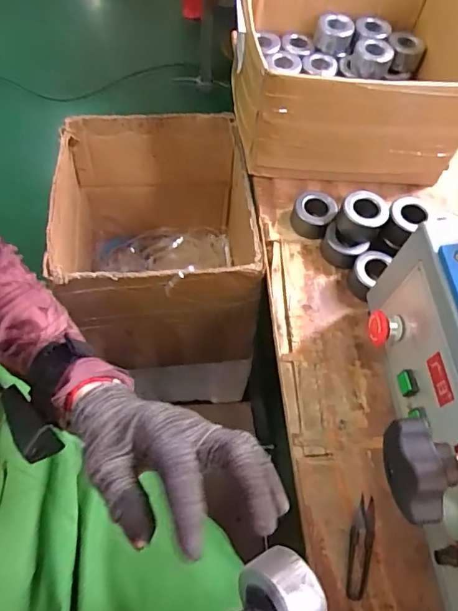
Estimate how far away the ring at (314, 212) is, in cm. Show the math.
Edges: (290, 213), (337, 213)
True span ≈ 6.7 cm
Span in pixels = 337 - 290 = 47 px
Focal length ≈ 470 px
Depth = focal length · true span / span in pixels = 470 · 6.7 / 47 = 67.0 cm
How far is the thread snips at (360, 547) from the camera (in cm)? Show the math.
Edges: (364, 495), (355, 601)
True span ≈ 10.9 cm
Span in pixels = √((364 - 355)² + (601 - 495)²) = 106 px
Depth = focal length · true span / span in pixels = 470 · 10.9 / 106 = 48.3 cm
